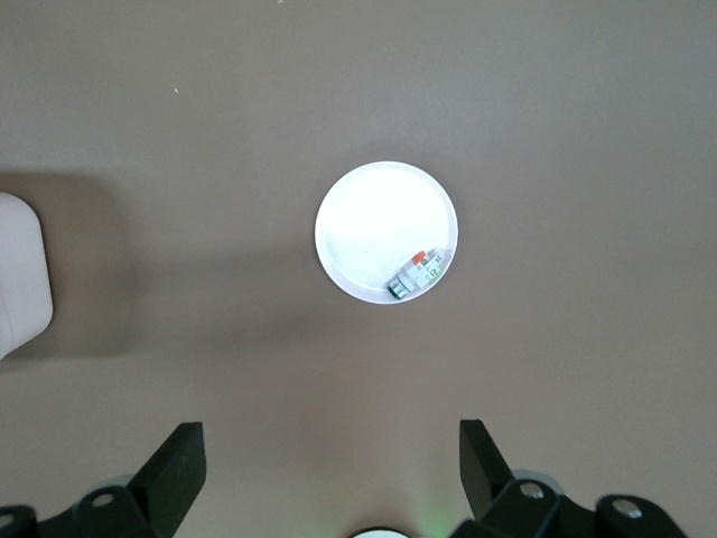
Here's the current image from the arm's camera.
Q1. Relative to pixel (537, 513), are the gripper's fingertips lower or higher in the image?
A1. Higher.

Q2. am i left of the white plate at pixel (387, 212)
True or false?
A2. True.

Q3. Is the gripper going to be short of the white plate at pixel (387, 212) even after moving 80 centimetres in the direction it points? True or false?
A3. False.

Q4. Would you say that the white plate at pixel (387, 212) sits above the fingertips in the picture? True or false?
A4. True.

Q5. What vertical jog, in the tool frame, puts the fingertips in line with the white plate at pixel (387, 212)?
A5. Up by 8.8 centimetres.

